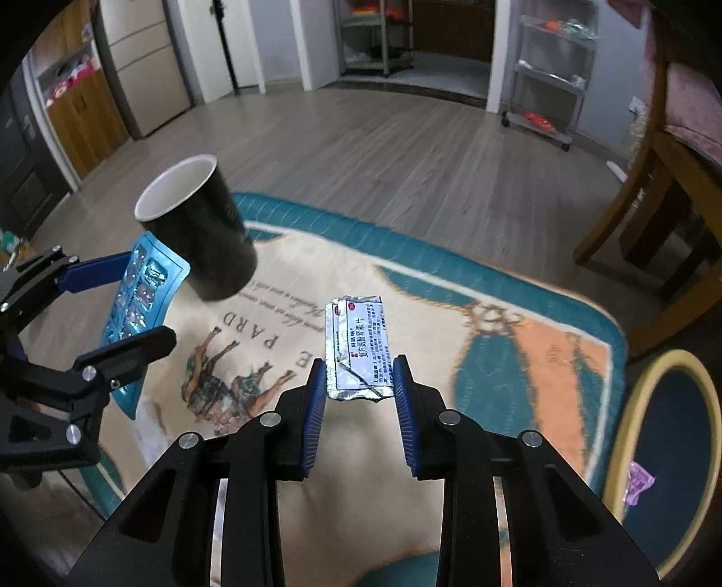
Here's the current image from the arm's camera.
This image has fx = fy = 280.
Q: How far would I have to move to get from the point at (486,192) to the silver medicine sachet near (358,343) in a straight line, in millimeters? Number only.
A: 719
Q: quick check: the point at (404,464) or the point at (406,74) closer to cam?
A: point at (404,464)
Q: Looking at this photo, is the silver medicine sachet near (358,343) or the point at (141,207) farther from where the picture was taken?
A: point at (141,207)
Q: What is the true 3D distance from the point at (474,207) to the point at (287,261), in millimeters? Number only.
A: 560
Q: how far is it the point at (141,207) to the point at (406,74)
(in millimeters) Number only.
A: 2189
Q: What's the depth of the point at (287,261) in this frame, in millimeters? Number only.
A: 261
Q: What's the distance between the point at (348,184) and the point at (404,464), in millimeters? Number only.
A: 701
